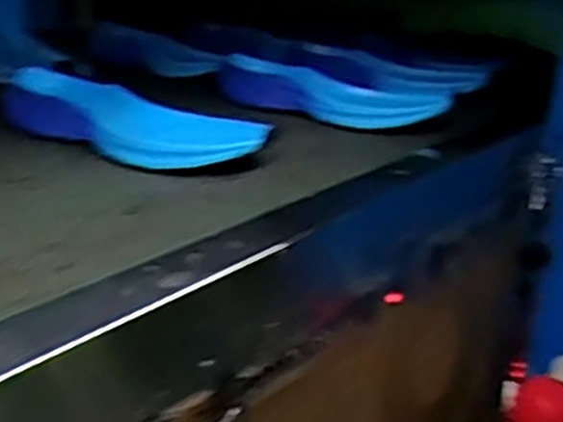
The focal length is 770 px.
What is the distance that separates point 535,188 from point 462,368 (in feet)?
0.745

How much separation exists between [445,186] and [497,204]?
6.06 inches

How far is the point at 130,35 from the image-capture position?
101.1cm

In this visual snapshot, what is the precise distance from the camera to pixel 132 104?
2.161 ft

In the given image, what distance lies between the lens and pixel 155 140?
0.596 meters

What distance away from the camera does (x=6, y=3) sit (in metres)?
1.373

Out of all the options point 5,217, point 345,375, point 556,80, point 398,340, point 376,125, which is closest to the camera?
point 5,217

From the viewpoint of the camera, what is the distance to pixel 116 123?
61.5 centimetres

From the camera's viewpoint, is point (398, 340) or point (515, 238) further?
point (515, 238)

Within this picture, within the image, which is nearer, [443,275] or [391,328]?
[391,328]

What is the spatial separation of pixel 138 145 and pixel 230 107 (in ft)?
0.899

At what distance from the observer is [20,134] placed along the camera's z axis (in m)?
0.655

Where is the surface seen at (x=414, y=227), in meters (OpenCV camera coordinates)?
(0.116, 0.015, 0.678)

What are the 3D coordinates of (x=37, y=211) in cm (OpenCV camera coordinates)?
(-16.0, 0.0, 49.6)

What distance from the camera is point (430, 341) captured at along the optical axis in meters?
0.732

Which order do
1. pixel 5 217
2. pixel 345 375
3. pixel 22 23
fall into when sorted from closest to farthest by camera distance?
pixel 5 217
pixel 345 375
pixel 22 23

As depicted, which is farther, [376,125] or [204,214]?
[376,125]

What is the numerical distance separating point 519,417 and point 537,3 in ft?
1.404

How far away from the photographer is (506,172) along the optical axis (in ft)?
2.795

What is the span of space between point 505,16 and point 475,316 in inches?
13.66

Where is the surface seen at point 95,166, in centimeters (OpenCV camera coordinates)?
(-14.5, -3.5, 59.2)

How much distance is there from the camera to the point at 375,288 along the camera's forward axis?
62.6 centimetres

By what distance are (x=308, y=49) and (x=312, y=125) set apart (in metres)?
0.251
